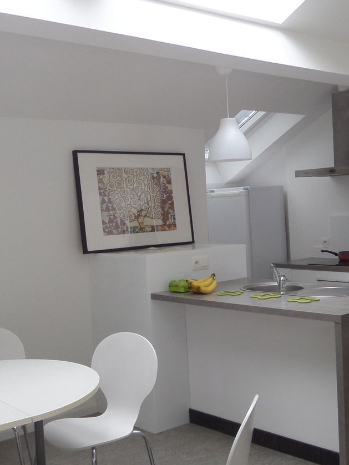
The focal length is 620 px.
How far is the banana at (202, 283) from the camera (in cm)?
404.9
